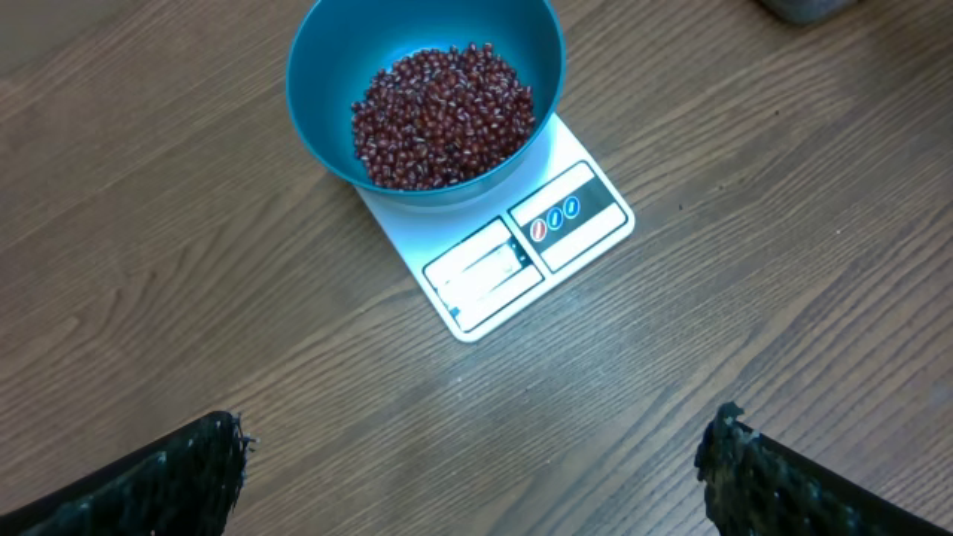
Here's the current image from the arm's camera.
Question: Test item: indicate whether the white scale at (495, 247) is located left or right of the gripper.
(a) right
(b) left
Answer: a

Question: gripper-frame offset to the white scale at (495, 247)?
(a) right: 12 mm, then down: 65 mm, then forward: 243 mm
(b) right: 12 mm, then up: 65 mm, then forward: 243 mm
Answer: a

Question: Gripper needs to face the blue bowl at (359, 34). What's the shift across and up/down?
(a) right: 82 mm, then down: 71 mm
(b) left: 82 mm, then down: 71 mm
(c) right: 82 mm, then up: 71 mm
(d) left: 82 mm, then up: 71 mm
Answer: d

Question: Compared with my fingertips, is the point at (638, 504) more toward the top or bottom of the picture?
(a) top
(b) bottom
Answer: b

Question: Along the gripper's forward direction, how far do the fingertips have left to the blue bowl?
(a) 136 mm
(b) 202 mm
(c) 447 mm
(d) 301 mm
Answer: d

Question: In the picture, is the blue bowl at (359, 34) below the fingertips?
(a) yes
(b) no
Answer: b

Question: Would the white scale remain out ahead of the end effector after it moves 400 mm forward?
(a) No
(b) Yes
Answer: a

